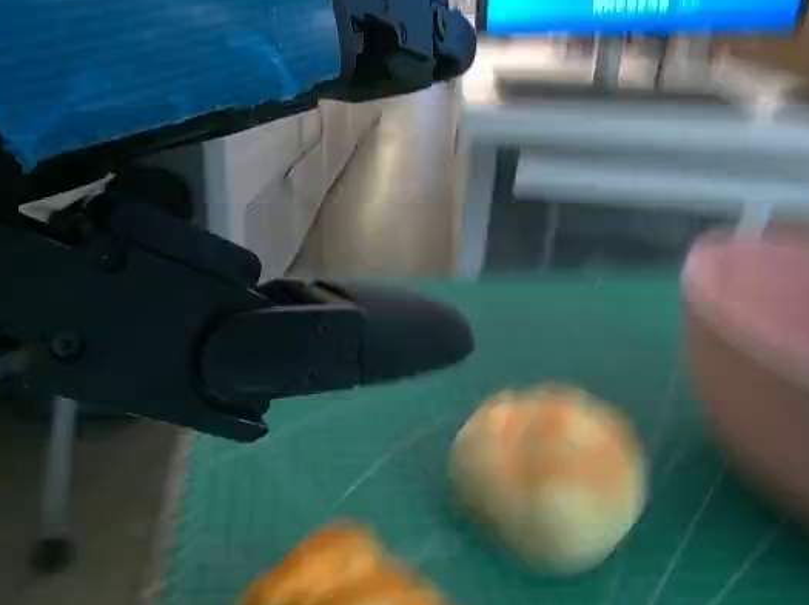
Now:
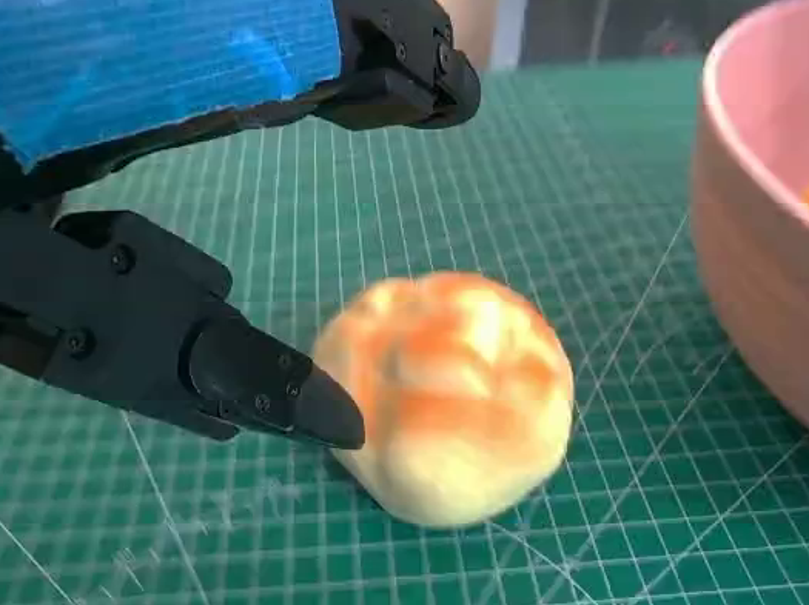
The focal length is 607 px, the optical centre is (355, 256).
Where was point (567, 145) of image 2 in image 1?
[570, 335]
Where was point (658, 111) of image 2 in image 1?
[628, 314]
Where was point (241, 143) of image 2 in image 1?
hidden
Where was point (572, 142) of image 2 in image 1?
[573, 333]
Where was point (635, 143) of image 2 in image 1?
[618, 335]
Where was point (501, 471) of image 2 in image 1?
[604, 520]
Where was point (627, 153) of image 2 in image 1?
[614, 341]
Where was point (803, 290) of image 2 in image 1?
[767, 388]
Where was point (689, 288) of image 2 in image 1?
[681, 430]
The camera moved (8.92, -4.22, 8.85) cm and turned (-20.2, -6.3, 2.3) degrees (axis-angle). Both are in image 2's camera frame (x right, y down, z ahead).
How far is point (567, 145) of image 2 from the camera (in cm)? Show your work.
In image 1: (570, 335)
Lens distortion: small
Without the rotation = (570, 335) rotated by (20.2, 6.3, -2.3) degrees = (653, 106)
Disparity in x = 653 - 567 = 86 px
Pixels from centre = 653 - 355 = 298 px
Depth = (focal length * move right - pixels from centre * move ahead) / disparity = (607 * 8.92 - 298 * 8.85) / 86 = (5414.44 - 2637.3) / 86 = 2777.14 / 86 = 32.3 cm
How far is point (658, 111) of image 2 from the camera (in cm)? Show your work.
In image 1: (628, 314)
Lens distortion: small
Without the rotation = (628, 314) rotated by (20.2, 6.3, -2.3) degrees = (722, 79)
Disparity in x = 722 - 658 = 64 px
Pixels from centre = 722 - 355 = 367 px
Depth = (focal length * move right - pixels from centre * move ahead) / disparity = (607 * 8.92 - 367 * 8.85) / 64 = (5414.44 - 3247.95) / 64 = 2166.49 / 64 = 33.9 cm
